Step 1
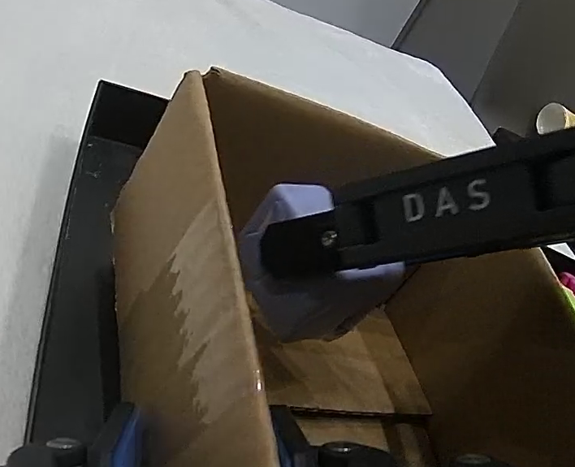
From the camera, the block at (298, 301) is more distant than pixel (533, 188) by 8.9 centimetres.
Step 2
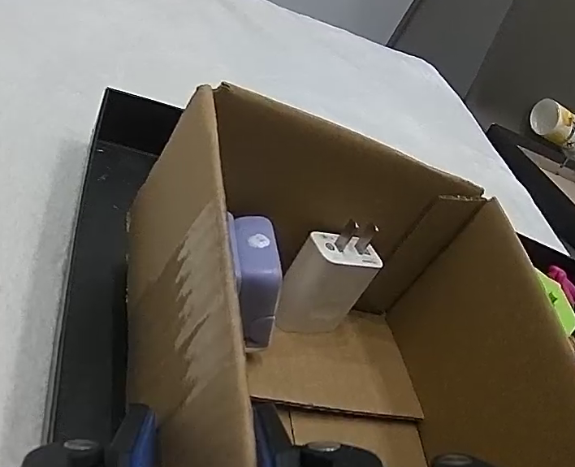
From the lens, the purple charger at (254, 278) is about 23.1 centimetres away.
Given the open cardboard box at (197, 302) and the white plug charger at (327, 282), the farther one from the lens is the white plug charger.
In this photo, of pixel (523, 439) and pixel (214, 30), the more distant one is pixel (214, 30).
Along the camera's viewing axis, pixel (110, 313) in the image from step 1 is 23.8 centimetres out.
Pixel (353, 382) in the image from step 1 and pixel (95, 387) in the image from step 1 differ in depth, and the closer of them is pixel (95, 387) in the image from step 1.
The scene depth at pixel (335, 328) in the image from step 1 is 22.8 centimetres.
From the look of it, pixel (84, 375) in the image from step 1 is 20.9 centimetres from the camera.
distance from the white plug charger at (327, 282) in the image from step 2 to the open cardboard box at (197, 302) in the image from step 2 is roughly 11.5 centimetres
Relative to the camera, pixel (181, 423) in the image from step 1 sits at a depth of 13.5 centimetres.
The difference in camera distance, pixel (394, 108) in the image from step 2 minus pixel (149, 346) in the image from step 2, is 44.5 centimetres.
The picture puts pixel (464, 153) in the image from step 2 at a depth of 63.5 centimetres.
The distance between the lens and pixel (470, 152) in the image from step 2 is 65.0 centimetres.
